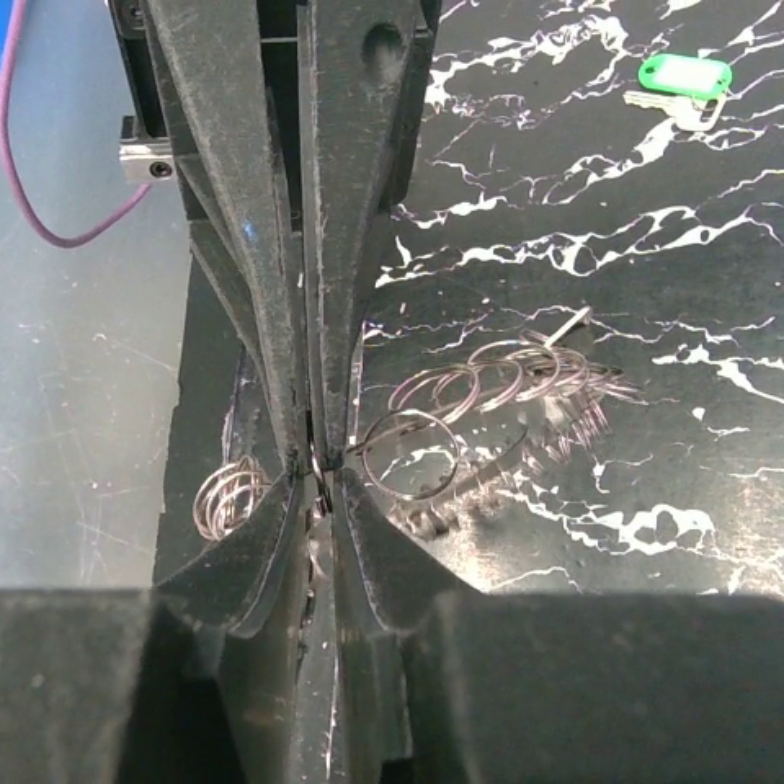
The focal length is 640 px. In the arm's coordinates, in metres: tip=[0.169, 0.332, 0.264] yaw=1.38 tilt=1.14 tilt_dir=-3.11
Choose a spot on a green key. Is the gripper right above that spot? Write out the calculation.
Green key: pixel (677, 74)
Spot straight below the gripper: (512, 521)
Offset right in the picture ≈ 0.112 m
Offset up in the picture ≈ 0.249 m
Picture right, in the arm's axes = (cos(yaw), sin(yaw)) = (cos(1.38), sin(1.38)) = (0.190, 0.982)
Picture up, in the arm's axes = (-sin(yaw), cos(yaw)) = (-0.982, 0.190)
Move = offset right × picture right + offset up × picture up = 0.112 × (0.190, 0.982) + 0.249 × (-0.982, 0.190) = (-0.223, 0.157) m
Goal = tip + move = (0.169, 0.332) + (-0.223, 0.157) = (-0.054, 0.489) m
Length of the move = √((-0.223)² + 0.157²) = 0.273 m
Lined up (within 0.02 m)? 0.273 ≥ 0.02, so no
